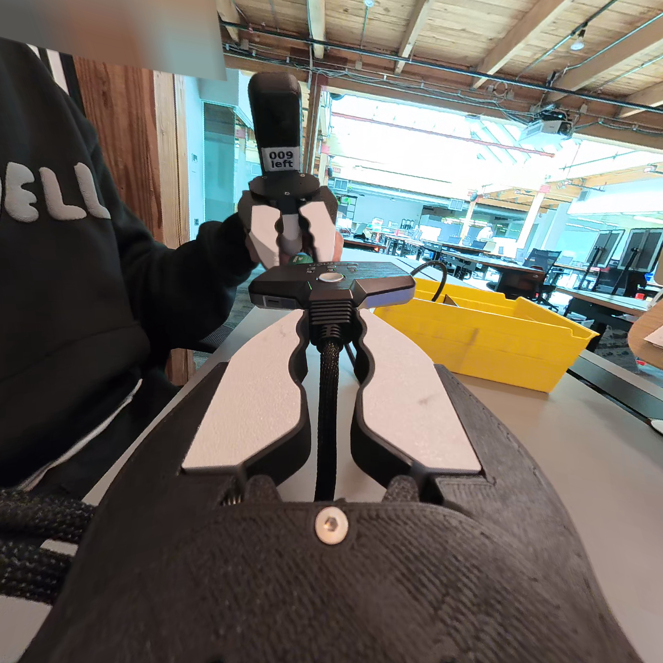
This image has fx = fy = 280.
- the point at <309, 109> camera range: 448.6 centimetres
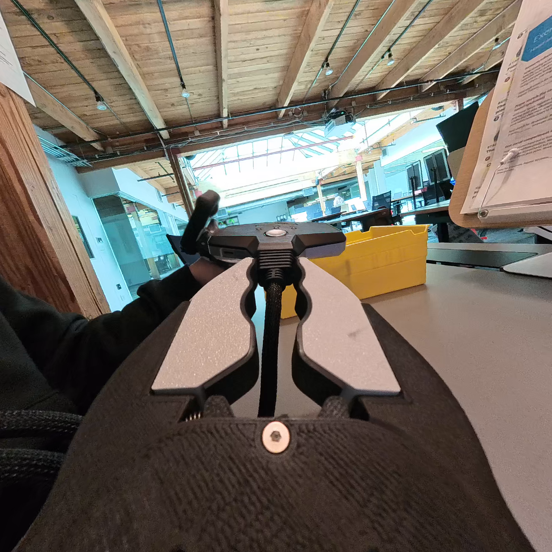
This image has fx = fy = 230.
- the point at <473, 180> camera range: 36.7 centimetres
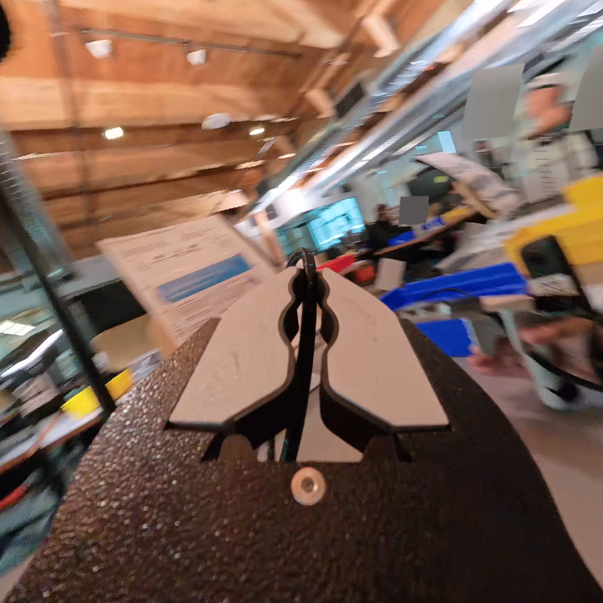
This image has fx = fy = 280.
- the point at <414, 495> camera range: 4.8 centimetres
